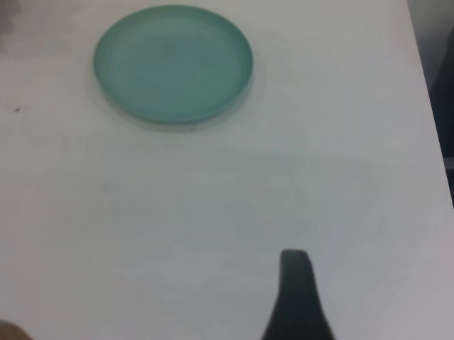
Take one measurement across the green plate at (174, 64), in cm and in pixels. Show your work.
Actual span ≈ 20.5 cm
Opposite edges: (93, 64), (252, 64)
Span in pixels = 252 − 93 = 159 px
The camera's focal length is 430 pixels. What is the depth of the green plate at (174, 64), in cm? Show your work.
Depth = focal length × actual span / span in pixels = 430 × 20.5 / 159 = 55.4 cm
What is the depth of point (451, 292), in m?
0.44
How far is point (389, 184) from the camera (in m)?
0.50
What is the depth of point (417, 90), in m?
0.58
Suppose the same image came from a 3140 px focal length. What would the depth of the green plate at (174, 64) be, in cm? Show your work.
Depth = focal length × actual span / span in pixels = 3140 × 20.5 / 159 = 404.8 cm
